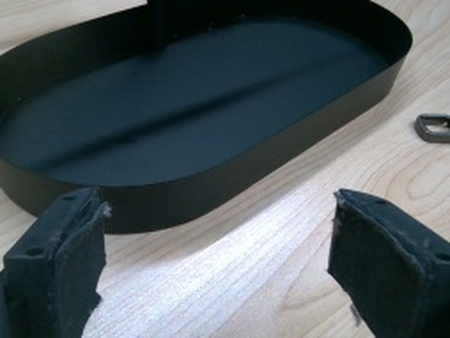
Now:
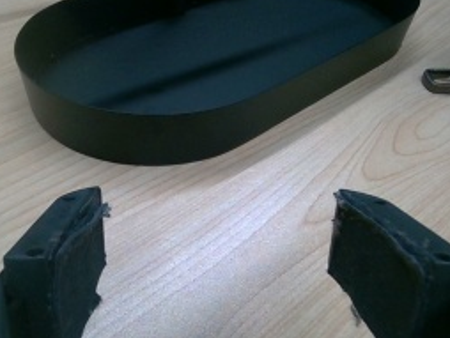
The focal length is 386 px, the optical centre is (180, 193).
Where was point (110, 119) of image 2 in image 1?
[67, 188]
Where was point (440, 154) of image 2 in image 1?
[435, 218]
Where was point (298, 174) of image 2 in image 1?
[278, 243]
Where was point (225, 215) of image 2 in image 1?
[195, 297]
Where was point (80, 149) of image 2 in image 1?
[38, 215]
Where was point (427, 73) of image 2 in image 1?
[420, 119]
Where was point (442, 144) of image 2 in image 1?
[436, 204]
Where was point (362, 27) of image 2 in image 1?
[352, 63]
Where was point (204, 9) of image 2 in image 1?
[186, 43]
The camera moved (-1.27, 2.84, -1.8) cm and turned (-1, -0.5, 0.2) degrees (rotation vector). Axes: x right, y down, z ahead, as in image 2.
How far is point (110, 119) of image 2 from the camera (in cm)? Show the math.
In image 1: (67, 188)
Lens distortion: small
With the camera's turn undone = (67, 188) rotated by (1, 0.5, -0.2) degrees = (71, 182)
Disparity in y = 182 − 119 = 63 px
Pixels from centre = 182 − 193 = -11 px
Depth = (focal length × move down − pixels from centre × move ahead) ÷ disparity = (386 × 2.84 − (-11) × (-1.8)) ÷ 63 = (1096.24 − 19.8) ÷ 63 = 1076.44 ÷ 63 = 17.1 cm
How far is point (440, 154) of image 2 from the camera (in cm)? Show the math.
In image 1: (435, 218)
Lens distortion: small
With the camera's turn undone = (435, 218) rotated by (1, 0.5, -0.2) degrees = (440, 210)
Disparity in y = 210 − 154 = 56 px
Pixels from centre = 210 − 193 = 17 px
Depth = (focal length × move down − pixels from centre × move ahead) ÷ disparity = (386 × 2.84 − 17 × (-1.8)) ÷ 56 = (1096.24 − (-30.6)) ÷ 56 = 1126.84 ÷ 56 = 20.1 cm
